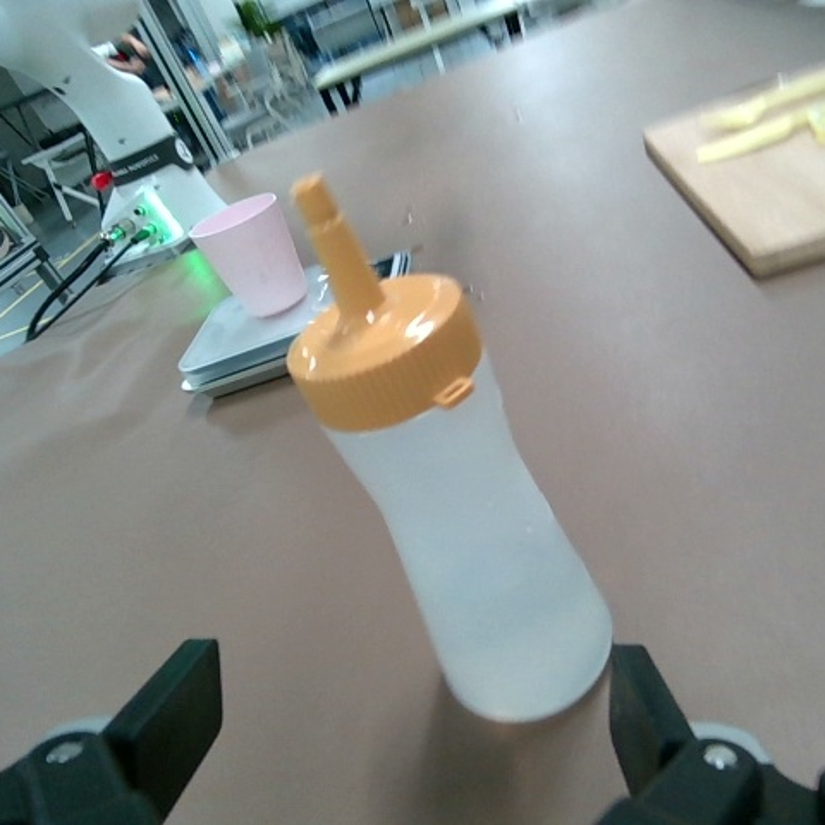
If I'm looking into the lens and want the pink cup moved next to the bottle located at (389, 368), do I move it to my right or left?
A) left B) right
A
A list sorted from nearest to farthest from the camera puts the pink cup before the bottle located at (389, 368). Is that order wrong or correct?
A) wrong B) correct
A
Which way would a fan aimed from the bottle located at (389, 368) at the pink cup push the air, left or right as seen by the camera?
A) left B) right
A
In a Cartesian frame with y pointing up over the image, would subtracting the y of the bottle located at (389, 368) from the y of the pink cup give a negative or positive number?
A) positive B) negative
A
